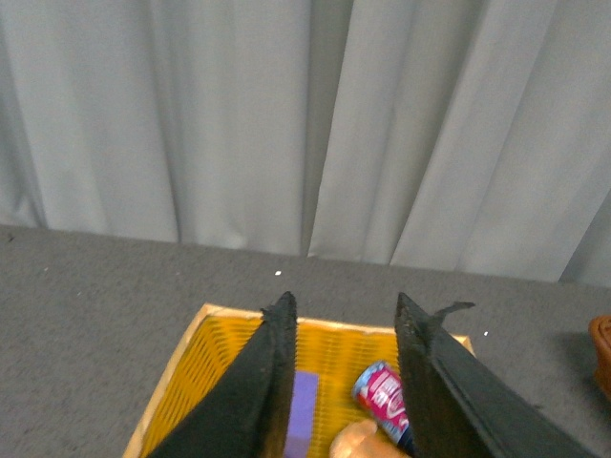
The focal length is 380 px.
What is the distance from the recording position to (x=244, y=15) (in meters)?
0.396

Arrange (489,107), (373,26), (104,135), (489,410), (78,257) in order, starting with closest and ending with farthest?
(489,410)
(373,26)
(489,107)
(104,135)
(78,257)

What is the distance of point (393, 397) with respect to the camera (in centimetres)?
34.0

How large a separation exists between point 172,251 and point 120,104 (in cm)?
21.3

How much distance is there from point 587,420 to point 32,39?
74.2cm

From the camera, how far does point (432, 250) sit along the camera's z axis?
0.563 metres

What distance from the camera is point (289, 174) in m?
0.497

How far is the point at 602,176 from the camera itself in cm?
48.6

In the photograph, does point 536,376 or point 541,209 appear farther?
point 541,209

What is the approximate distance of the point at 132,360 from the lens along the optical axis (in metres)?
0.411

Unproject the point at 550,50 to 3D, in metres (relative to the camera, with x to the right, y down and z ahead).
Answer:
(0.266, -0.200, 0.409)

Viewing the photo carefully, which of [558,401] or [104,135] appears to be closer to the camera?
[558,401]

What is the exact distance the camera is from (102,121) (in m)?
0.476

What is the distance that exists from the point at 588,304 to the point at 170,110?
25.49 inches

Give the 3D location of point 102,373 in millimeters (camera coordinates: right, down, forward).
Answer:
(-211, 145, 395)

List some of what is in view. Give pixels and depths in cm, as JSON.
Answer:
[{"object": "purple cube", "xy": [303, 420], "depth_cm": 30.2}, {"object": "red can", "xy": [384, 396], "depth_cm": 34.4}]

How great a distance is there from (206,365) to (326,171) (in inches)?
10.50

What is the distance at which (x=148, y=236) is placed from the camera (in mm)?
579
